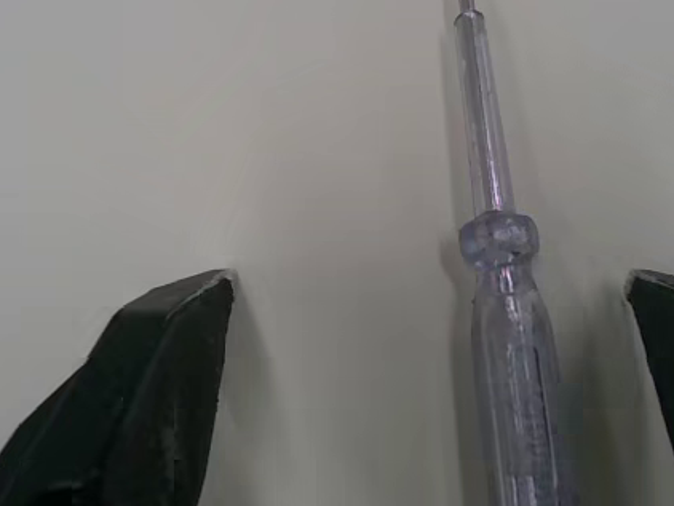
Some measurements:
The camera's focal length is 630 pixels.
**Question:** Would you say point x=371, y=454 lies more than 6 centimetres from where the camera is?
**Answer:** yes

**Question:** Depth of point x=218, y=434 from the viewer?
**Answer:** The depth is 9.8 centimetres.

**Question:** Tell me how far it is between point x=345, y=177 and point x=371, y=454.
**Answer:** Roughly 4.5 centimetres.

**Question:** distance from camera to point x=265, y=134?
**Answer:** 10.8 centimetres or so.

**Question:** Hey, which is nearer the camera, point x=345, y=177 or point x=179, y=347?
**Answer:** Point x=179, y=347 is closer.

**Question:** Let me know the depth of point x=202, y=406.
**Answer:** About 8.7 centimetres from the camera.

